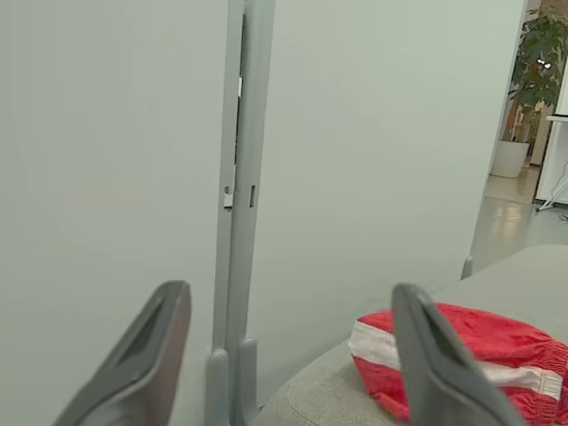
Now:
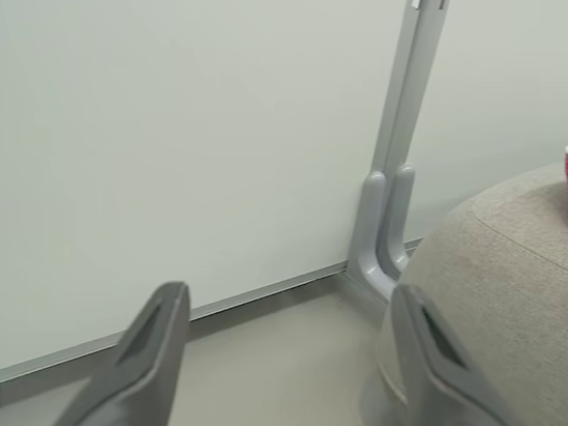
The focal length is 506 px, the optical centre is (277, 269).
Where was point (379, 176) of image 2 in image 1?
[221, 353]
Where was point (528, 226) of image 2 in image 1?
[330, 410]
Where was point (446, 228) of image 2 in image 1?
[267, 416]
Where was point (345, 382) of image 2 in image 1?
out of view
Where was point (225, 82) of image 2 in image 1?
[48, 303]
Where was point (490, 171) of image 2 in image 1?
[332, 324]
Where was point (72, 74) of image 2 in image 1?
out of view
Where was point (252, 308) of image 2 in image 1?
out of view
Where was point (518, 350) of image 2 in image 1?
out of view
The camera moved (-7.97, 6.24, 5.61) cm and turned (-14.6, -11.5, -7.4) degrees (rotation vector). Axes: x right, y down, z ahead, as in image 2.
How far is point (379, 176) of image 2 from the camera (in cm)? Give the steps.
Same point in image 1: (221, 353)
Lens distortion: small
With the camera's turn undone = (221, 353) rotated by (14.6, 11.5, 7.4) degrees = (321, 222)
Disparity in x = 321 − 379 = -58 px
Pixels from centre = 321 − 277 = 44 px
Depth = (focal length × move right − pixels from centre × move ahead) / disparity = (506 × (-7.97) − 44 × 5.61) / (-58) = (-4032.82 − 246.84) / (-58) = -4279.66 / (-58) = 73.8 cm
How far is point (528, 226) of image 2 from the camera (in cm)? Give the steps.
Same point in image 1: (330, 410)
Lens distortion: small
With the camera's turn undone = (330, 410) rotated by (14.6, 11.5, 7.4) degrees = (422, 292)
Disparity in x = 422 − 528 = -106 px
Pixels from centre = 422 − 277 = 145 px
Depth = (focal length × move right − pixels from centre × move ahead) / disparity = (506 × (-7.97) − 145 × 5.61) / (-106) = (-4032.82 − 813.45) / (-106) = -4846.27 / (-106) = 45.7 cm
